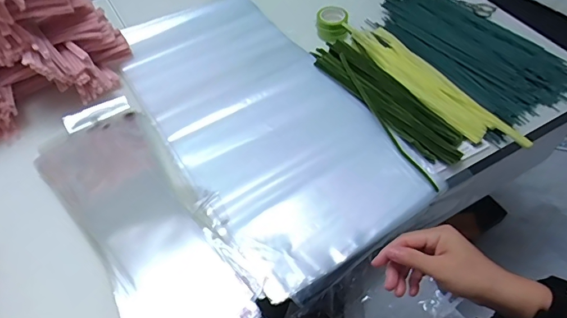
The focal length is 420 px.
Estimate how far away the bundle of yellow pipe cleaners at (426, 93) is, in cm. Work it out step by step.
Opposite edges: (372, 29), (526, 148)
Physical size ≈ 33.4 cm
Size in pixels = √((526 - 372)² + (148 - 29)²) = 195 px
Depth = focal length × physical size / size in pixels = 420 × 33.4 / 195 = 71.9 cm
